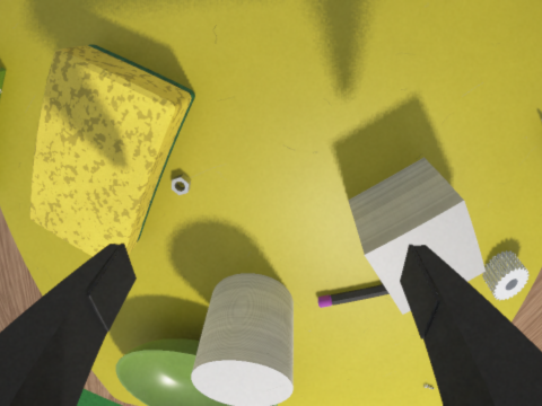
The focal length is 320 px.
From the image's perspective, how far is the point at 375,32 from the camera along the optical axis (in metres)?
0.129

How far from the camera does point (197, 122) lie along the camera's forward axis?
15.7cm

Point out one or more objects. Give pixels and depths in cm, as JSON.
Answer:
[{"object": "bowl", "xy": [163, 373], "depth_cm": 26.7}, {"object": "nut", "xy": [178, 187], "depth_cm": 17.4}, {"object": "sponge", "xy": [103, 146], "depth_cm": 13.0}, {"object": "pencil", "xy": [352, 296], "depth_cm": 20.1}, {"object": "cube", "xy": [414, 220], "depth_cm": 12.7}, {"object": "cylinder", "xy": [246, 343], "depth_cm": 15.5}]

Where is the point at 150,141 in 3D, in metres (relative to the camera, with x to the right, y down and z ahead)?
(-0.051, -0.026, 0.128)

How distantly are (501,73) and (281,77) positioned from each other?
11.9cm

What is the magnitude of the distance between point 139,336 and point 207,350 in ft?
0.432

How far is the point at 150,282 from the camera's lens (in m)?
0.215

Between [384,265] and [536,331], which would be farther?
[536,331]

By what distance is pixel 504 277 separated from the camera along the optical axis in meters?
0.172

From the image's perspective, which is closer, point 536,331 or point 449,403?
point 449,403

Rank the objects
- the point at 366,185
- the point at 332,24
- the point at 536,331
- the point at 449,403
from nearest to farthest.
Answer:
the point at 449,403 → the point at 332,24 → the point at 366,185 → the point at 536,331

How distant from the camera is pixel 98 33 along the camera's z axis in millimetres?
134

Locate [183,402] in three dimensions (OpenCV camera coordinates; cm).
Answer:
(-9.1, 20.1, 27.3)

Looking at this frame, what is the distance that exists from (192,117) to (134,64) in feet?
0.134

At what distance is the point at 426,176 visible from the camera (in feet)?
0.473

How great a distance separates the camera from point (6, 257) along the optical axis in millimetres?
222

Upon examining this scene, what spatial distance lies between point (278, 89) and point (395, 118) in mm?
61

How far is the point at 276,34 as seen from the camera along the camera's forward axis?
5.27 inches
